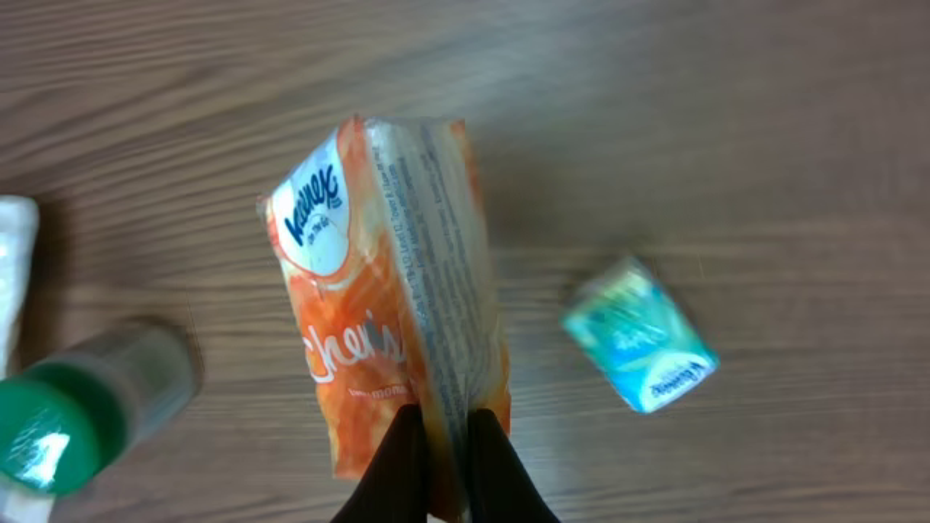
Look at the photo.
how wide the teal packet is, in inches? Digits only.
2.0
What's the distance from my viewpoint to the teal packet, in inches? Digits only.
9.7
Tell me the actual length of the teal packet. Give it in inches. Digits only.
3.0
